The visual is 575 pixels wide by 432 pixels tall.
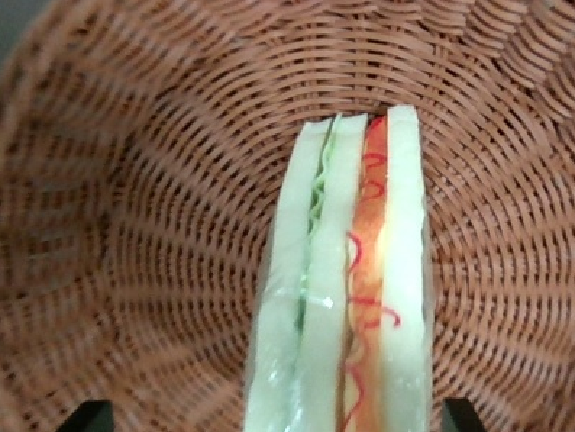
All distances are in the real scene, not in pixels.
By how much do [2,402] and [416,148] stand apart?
189 millimetres

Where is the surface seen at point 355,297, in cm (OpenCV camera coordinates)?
(2.0, 2.4, 16.6)

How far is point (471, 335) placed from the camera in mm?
234

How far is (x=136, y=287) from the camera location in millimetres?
261

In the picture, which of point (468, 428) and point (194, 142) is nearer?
point (468, 428)

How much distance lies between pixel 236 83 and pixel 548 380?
18.5cm

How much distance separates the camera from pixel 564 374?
231 millimetres

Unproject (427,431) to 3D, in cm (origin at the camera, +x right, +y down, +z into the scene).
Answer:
(3.8, 5.8, 14.7)

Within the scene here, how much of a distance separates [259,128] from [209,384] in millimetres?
119

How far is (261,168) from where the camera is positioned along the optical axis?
0.782ft

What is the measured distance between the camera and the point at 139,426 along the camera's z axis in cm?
26.4

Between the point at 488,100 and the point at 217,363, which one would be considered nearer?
the point at 488,100

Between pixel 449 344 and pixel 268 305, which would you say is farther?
pixel 449 344

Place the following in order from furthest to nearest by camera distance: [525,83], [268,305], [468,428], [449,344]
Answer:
[449,344], [525,83], [268,305], [468,428]

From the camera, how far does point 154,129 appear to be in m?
0.248

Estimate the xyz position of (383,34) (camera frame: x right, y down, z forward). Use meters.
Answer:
(0.038, -0.073, 0.223)

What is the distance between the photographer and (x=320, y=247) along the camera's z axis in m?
0.179

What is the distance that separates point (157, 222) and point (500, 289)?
15.1cm

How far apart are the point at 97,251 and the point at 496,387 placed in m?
0.187

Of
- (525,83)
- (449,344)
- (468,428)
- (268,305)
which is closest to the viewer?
(468,428)

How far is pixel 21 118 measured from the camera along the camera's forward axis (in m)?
0.214

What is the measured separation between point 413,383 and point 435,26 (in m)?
0.139

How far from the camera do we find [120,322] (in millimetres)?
266
